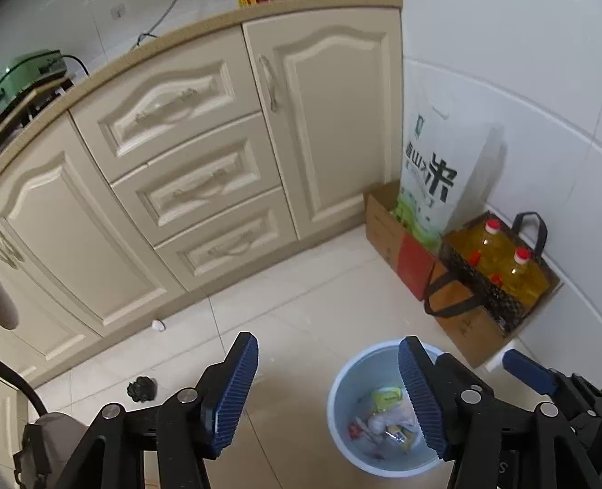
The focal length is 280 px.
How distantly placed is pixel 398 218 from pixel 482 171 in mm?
309

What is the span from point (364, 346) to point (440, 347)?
211 mm

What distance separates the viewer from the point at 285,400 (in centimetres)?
64.4

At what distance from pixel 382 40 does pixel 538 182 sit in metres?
0.49

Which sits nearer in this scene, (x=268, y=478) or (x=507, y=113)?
(x=507, y=113)

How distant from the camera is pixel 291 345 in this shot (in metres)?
0.75

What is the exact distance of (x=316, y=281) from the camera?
0.88 m

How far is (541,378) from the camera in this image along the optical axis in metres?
0.13

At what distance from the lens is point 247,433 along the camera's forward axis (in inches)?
23.54

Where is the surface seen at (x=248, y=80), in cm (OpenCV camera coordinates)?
(-11.8, -34.9, 52.3)

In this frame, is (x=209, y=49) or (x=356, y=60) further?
(x=356, y=60)

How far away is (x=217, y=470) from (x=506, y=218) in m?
0.95

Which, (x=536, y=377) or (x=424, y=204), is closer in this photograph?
(x=536, y=377)

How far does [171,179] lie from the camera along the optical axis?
0.60 metres

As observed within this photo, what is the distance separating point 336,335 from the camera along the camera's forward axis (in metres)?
0.74

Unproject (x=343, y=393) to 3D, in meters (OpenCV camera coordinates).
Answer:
(0.072, 0.261, 0.446)

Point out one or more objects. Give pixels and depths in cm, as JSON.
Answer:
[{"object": "wrappers", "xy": [388, 419], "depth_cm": 51.8}]

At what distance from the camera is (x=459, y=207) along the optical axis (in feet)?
1.75
